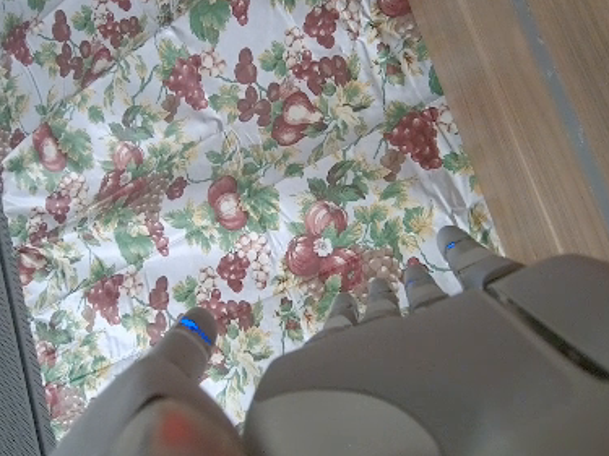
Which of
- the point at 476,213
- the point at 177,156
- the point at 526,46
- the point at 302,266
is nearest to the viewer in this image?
the point at 526,46

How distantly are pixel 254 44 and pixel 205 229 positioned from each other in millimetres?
308

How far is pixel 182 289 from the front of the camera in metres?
0.625

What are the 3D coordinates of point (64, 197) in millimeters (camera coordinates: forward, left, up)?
(704, 493, 58)

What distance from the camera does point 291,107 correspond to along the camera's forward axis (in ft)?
2.017

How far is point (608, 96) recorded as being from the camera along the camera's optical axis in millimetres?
231

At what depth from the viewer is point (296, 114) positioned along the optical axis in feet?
2.007

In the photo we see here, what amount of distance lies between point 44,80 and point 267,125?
0.504 metres

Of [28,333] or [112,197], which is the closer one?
[112,197]

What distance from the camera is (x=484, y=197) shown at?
529mm

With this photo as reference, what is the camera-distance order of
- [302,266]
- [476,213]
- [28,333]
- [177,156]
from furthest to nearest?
[28,333]
[177,156]
[302,266]
[476,213]

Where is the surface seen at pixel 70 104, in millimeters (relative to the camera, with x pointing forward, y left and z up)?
(676, 460, 222)

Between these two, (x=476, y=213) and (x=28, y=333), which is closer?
(x=476, y=213)

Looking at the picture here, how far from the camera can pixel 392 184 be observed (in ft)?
1.797

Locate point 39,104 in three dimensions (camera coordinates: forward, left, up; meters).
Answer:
(0.714, 0.553, 0.236)

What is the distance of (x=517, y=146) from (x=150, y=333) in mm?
599

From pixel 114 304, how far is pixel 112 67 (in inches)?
16.20

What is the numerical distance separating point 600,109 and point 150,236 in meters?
0.614

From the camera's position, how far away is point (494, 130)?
413 millimetres

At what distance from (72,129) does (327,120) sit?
500mm

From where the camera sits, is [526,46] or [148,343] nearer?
[526,46]

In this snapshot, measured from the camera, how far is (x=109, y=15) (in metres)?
0.693

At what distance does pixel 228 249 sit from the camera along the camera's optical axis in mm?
615
